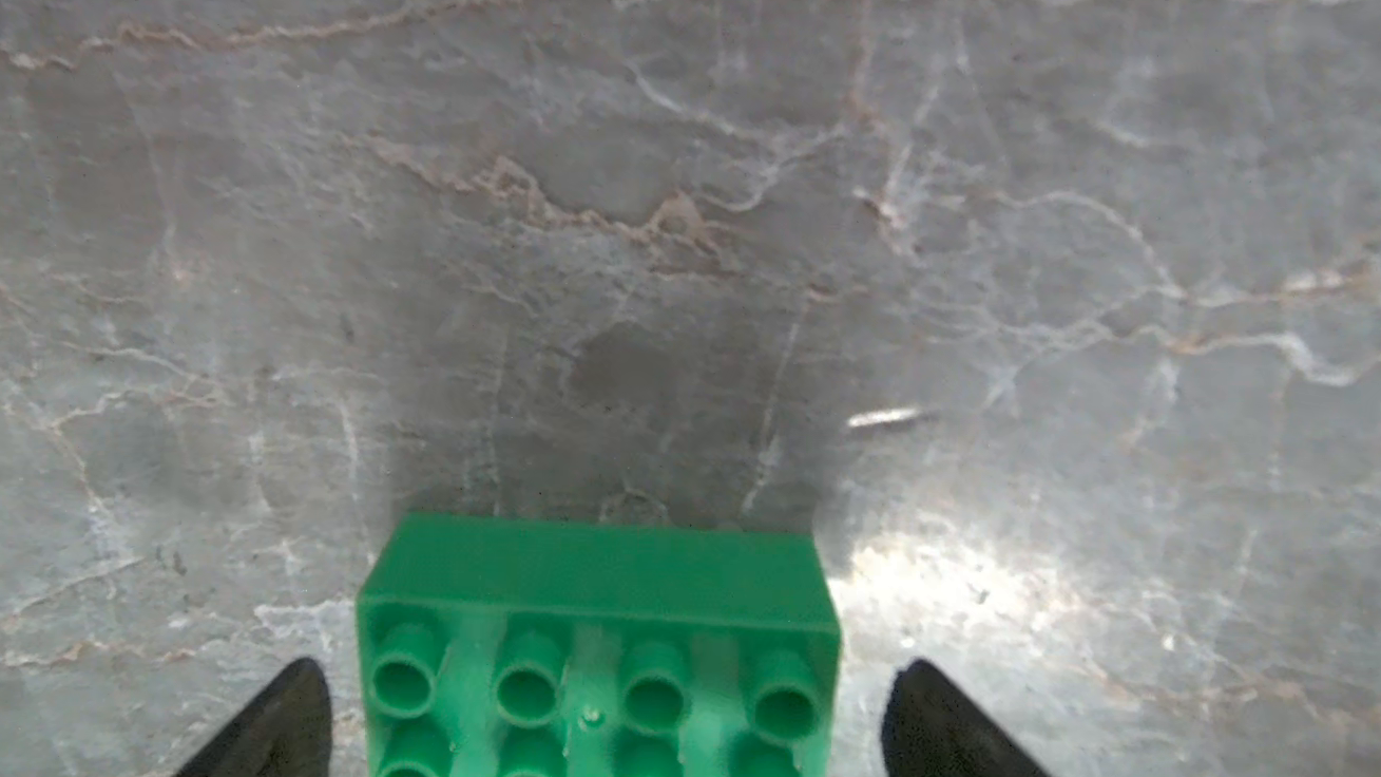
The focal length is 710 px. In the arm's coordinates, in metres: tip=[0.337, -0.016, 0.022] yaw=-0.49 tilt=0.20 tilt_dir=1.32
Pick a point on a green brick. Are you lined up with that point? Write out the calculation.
Green brick: pixel (589, 668)
Going straight down, the gripper lands at: (613, 685)
Error right in the image ≈ -0.003 m
Error up in the image ≈ 0.006 m
Image right, in the arm's axes = (cos(yaw), sin(yaw)) = (cos(-0.49), sin(-0.49)) = (0.882, -0.471)
Image up, in the arm's axes = (-sin(yaw), cos(yaw)) = (0.471, 0.882)
Move = error right × image right + error up × image up = -0.003 × (0.882, -0.471) + 0.006 × (0.471, 0.882) = (0.000, 0.007) m
Target = tip + move = (0.337, -0.016) + (0.000, 0.007) = (0.337, -0.009) m
Distance to move = √(0.000² + 0.007²) = 0.007 m
Lined up (within 0.02 m)? 0.007 < 0.02, so yes
